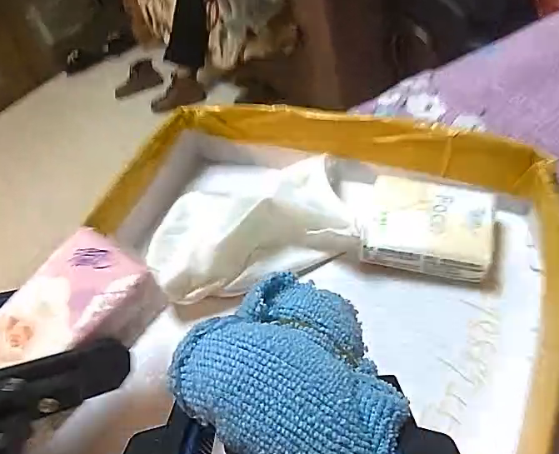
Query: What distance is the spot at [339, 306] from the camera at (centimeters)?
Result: 11.8 centimeters
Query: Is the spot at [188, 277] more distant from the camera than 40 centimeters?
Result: no
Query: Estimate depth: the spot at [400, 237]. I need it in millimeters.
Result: 241 millimeters
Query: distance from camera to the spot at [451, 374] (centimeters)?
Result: 20.9 centimeters
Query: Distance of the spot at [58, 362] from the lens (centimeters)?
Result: 14.7 centimeters
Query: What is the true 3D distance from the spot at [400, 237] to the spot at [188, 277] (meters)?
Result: 0.103 meters
